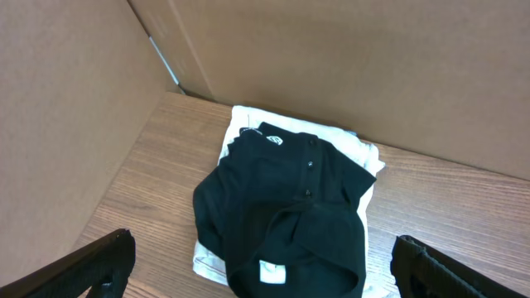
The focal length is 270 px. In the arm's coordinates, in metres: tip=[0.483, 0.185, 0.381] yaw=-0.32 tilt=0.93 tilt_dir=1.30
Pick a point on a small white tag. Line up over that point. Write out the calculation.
Small white tag: pixel (271, 271)
Going straight down, the gripper lands at: (275, 274)
Error right in the image ≈ -0.004 m
Error up in the image ≈ 0.003 m
Image right, in the arm's axes = (cos(yaw), sin(yaw)) = (cos(-0.32), sin(-0.32)) = (0.949, -0.315)
Image up, in the arm's axes = (-sin(yaw), cos(yaw)) = (0.315, 0.949)
Move = error right × image right + error up × image up = -0.004 × (0.949, -0.315) + 0.003 × (0.315, 0.949) = (-0.003, 0.004) m
Goal = tip + move = (0.483, 0.185) + (-0.003, 0.004) = (0.480, 0.189) m
Length of the move = √((-0.003)² + 0.004²) = 0.005 m
Already lined up (within 0.02 m)? 0.005 < 0.02, so yes
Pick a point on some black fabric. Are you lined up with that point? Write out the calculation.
Black fabric: pixel (277, 198)
Going straight down, the gripper lands at: (275, 274)
Error right in the image ≈ 0.003 m
Error up in the image ≈ 0.089 m
Image right, in the arm's axes = (cos(yaw), sin(yaw)) = (cos(-0.32), sin(-0.32)) = (0.949, -0.315)
Image up, in the arm's axes = (-sin(yaw), cos(yaw)) = (0.315, 0.949)
Move = error right × image right + error up × image up = 0.003 × (0.949, -0.315) + 0.089 × (0.315, 0.949) = (0.031, 0.084) m
Goal = tip + move = (0.483, 0.185) + (0.031, 0.084) = (0.514, 0.269) m
Length of the move = √(0.031² + 0.084²) = 0.090 m
Lined up (within 0.02 m)? 0.090 ≥ 0.02, so no
